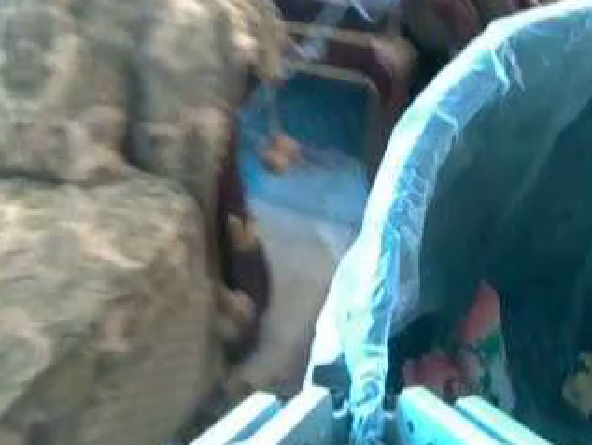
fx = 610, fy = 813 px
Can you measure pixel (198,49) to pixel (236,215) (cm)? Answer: I get 28.2 cm.
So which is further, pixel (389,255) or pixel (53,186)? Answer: Pixel (53,186), it's more distant.
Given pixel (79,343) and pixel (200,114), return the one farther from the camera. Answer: That would be pixel (200,114).
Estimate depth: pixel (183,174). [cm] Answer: Approximately 117.5 cm.
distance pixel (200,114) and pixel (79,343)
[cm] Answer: Best guess: 38.2 cm.
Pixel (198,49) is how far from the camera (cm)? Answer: The camera is 113.7 cm from pixel (198,49).
